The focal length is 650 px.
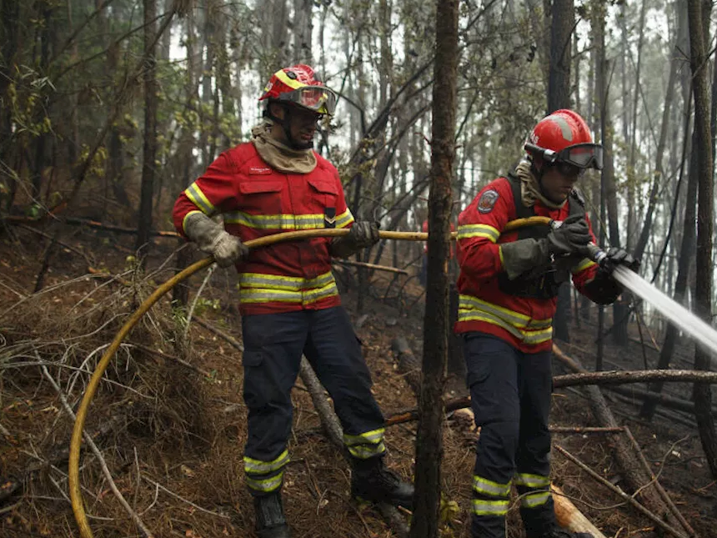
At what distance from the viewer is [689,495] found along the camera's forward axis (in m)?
4.92

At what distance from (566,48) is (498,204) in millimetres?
4933

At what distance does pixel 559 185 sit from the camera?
11.8 ft

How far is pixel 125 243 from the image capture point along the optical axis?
9.30 meters

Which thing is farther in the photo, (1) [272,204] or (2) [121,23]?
(2) [121,23]

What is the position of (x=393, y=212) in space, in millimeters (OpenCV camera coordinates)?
(534, -843, 9823)

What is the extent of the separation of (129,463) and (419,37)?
262 inches

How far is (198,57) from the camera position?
8759 mm

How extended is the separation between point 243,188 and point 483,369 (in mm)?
1636

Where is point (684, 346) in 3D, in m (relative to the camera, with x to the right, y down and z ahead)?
(6.44, 1.52, 12.28)

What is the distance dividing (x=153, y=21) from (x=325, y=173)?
409cm

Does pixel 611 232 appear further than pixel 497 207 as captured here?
Yes

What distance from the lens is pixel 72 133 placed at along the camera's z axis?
9.06 metres

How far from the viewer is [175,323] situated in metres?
4.79

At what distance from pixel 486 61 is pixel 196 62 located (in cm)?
511

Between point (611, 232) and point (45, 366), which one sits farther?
point (611, 232)

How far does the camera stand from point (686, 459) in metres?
5.48

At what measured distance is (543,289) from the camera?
352 cm

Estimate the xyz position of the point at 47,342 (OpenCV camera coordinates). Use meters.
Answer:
(-2.07, 0.50, 4.59)

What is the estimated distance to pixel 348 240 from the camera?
3.83 meters

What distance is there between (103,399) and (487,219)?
2716 millimetres

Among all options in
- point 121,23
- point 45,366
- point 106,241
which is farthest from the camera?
point 121,23

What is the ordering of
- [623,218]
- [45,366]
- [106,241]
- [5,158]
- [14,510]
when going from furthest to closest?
[623,218] > [106,241] > [5,158] > [45,366] > [14,510]
